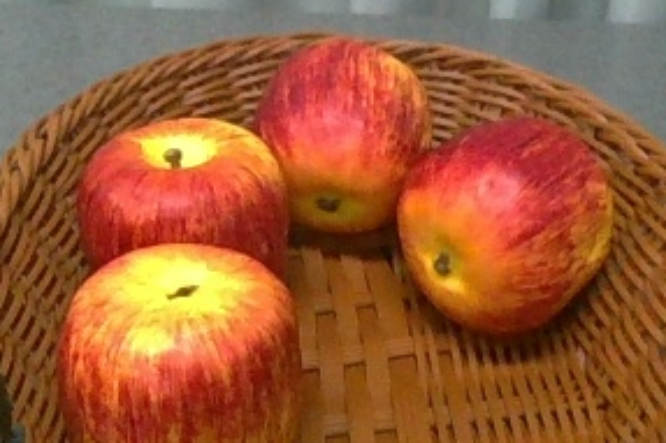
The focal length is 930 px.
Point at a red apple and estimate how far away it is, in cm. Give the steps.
Pixel: (177, 179)
Edges: (80, 189), (286, 200)
Apparent size = √((286 - 80)² + (200 - 189)²) = 206 px
True size ≈ 6.8 cm
Distance = focal length × true size / apparent size = 930 × 6.8 / 206 = 30.7 cm
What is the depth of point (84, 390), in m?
0.237
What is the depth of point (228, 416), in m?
0.233
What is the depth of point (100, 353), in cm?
23.5
